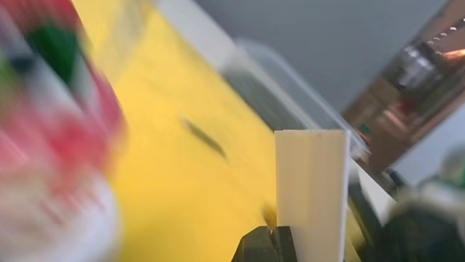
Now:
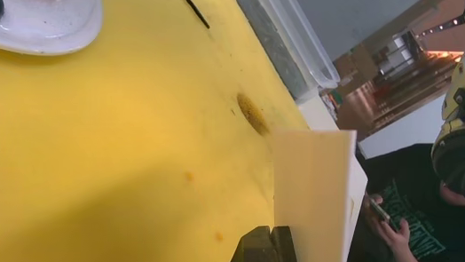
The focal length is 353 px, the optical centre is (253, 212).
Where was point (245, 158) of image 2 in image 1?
out of view
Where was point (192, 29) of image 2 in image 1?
[209, 162]
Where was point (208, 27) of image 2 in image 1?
[223, 151]
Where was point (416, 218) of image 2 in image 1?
out of view
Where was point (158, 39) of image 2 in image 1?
[181, 194]
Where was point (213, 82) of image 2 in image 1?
[238, 209]
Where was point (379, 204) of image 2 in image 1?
hidden
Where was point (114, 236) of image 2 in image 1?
out of view
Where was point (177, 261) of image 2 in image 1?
out of view
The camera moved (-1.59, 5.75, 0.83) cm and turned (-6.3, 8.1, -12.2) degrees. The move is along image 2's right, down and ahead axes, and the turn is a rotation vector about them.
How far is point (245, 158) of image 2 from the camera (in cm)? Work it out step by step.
Match in image 1: out of view, so can't triangulate
Estimated depth ≈ 24.6 cm
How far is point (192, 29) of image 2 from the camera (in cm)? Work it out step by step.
Match in image 1: (209, 162)
Lens distortion: small
With the camera's turn undone = (209, 162) rotated by (6.3, -8.1, 12.2) degrees = (172, 106)
Parallax in y = 106 − 29 = 77 px
Pixels from centre = 106 − 212 = -106 px
Depth = (focal length × move down − pixels from centre × move ahead) ÷ parallax = (353 × 5.75 − (-106) × 0.83) ÷ 77 = (2029.75 − (-87.98)) ÷ 77 = 2117.73 ÷ 77 = 27.5 cm
